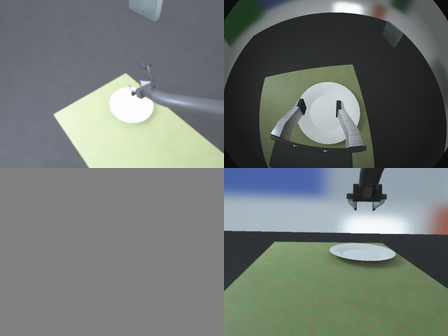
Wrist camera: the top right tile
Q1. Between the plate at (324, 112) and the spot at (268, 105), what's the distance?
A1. That's roughly 29.3 centimetres.

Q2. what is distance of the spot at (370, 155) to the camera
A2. It's 21.6 centimetres away.

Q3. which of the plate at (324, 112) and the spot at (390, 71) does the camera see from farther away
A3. Probably the spot at (390, 71).

